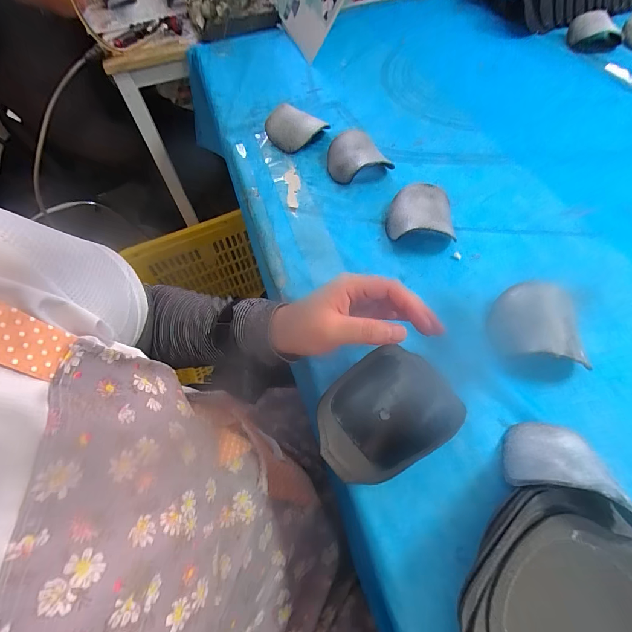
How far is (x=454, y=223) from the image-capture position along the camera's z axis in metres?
0.470

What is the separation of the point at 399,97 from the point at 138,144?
0.716 meters

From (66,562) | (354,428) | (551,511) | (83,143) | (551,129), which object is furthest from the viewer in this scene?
(83,143)

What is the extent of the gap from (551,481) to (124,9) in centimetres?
123.2

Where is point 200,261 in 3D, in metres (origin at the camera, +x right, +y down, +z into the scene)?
(-0.386, -0.181, 1.120)

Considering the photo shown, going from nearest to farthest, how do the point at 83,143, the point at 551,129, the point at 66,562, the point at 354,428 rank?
the point at 66,562, the point at 354,428, the point at 551,129, the point at 83,143

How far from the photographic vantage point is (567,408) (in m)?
0.336

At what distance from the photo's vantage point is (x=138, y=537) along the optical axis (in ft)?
0.701

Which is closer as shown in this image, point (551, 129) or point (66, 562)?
point (66, 562)

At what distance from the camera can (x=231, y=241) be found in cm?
108.6

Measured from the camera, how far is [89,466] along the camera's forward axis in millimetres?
203

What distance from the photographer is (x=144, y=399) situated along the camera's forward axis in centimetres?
25.9

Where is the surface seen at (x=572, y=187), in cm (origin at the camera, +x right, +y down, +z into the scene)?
(36.8, -18.5, 49.2)

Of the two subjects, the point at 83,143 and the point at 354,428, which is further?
the point at 83,143

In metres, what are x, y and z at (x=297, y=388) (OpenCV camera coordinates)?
(-0.032, 0.124, 0.585)

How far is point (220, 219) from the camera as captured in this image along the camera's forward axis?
1020 mm

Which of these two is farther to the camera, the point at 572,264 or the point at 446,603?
the point at 572,264

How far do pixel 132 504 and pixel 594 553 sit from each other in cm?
32.1

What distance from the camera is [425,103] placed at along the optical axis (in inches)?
24.60

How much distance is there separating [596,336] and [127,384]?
45.9 cm

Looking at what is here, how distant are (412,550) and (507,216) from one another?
426 millimetres

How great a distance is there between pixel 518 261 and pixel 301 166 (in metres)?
0.349

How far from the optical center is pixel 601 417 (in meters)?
0.331
